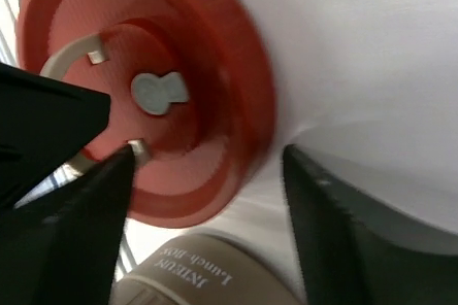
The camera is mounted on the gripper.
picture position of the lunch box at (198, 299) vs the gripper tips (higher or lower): lower
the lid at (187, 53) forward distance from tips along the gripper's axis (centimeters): 1.5
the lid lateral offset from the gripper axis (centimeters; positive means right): -0.6
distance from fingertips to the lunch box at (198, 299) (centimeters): 6.6
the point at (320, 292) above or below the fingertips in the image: below
